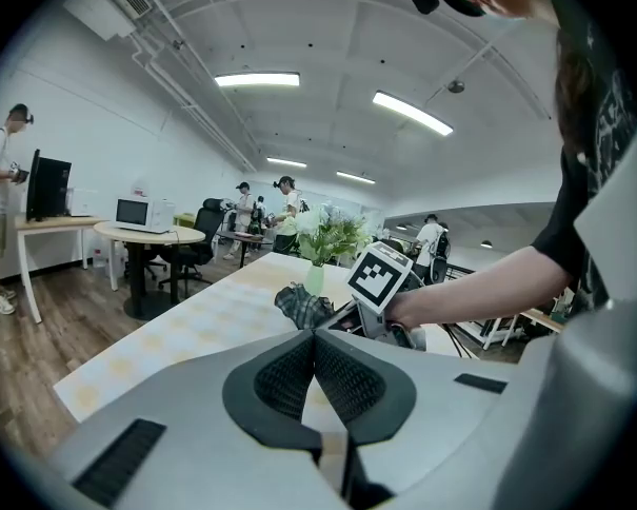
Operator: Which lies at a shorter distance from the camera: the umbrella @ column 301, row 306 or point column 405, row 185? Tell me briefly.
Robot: I'd say the umbrella @ column 301, row 306.
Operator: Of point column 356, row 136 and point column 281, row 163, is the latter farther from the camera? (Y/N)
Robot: Y
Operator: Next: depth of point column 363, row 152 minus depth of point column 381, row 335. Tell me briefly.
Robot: 4.68 m, approximately.
